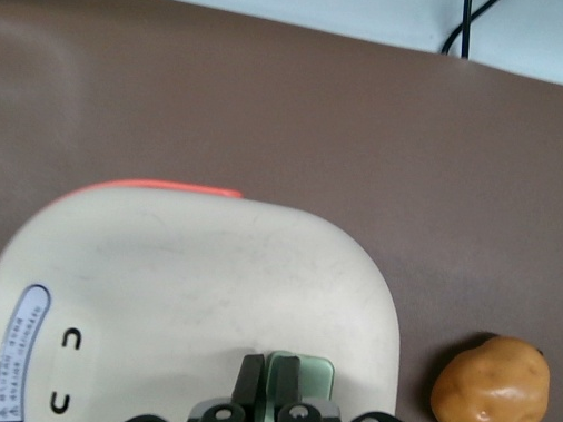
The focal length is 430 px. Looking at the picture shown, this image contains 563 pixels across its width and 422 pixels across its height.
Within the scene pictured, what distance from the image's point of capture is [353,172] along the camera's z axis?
36.9cm

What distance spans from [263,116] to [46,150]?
195mm

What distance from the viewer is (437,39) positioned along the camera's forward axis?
391mm

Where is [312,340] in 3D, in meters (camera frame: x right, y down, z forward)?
(0.012, 0.052, 0.171)

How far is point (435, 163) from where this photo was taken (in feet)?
1.200

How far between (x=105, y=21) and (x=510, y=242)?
0.411 metres

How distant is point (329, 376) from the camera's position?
166 mm

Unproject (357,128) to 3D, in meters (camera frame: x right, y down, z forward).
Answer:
(0.067, -0.072, 0.374)

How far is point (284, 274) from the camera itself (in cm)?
17.8

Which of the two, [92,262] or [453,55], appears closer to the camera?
[92,262]

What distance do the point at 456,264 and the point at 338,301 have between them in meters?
0.216

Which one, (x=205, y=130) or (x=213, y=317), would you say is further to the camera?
(x=205, y=130)

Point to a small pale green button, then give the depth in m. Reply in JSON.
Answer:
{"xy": [317, 375], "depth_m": 0.166}

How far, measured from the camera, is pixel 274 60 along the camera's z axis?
0.388m

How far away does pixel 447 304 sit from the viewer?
34.7 cm

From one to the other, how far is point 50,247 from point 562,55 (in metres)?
0.432

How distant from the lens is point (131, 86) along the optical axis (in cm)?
39.4

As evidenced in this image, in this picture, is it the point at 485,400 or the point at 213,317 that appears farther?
the point at 485,400
